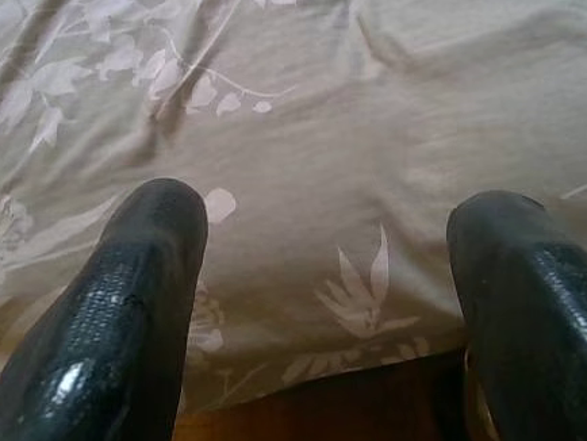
lens-to-point at 548,328 distance (cm): 6.8
distance from the point at 463,11 to the grey flowered sheet at pixel 298,65 (cm): 10.4
measured depth of the grey flowered sheet at pixel 298,65 (cm): 33.1
range to the point at 217,53 (cm): 34.3
closest to lens, the point at 463,11 or the point at 54,319: point at 54,319
viewer distance to the point at 373,72 (cm): 32.1
depth reading for the point at 62,33 (cm): 36.8
